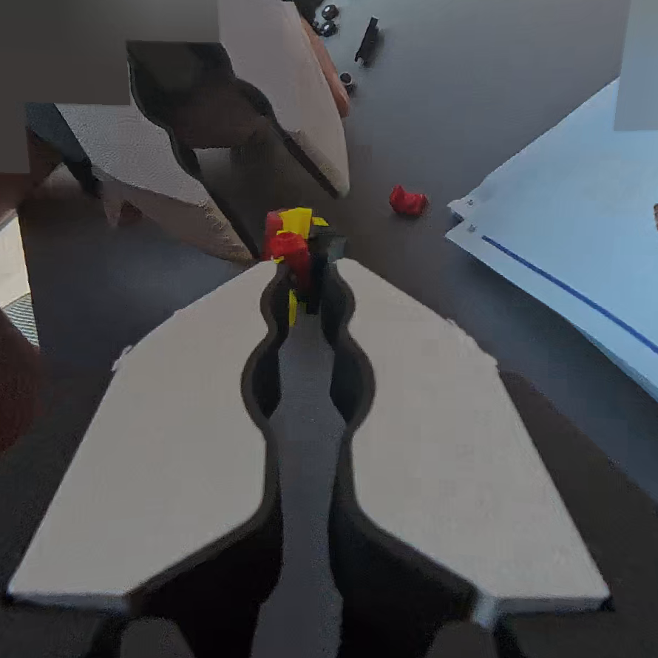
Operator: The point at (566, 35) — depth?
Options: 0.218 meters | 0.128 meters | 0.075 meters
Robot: 0.218 meters
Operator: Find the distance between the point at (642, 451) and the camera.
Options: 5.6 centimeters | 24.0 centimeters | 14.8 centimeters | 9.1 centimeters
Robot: 14.8 centimeters
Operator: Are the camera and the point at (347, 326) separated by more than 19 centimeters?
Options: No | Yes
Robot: No
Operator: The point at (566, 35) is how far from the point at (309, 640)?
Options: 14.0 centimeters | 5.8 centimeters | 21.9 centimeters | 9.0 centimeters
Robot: 21.9 centimeters
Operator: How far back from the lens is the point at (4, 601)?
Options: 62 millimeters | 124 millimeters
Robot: 62 millimeters
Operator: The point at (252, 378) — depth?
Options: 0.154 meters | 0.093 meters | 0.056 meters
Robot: 0.093 meters
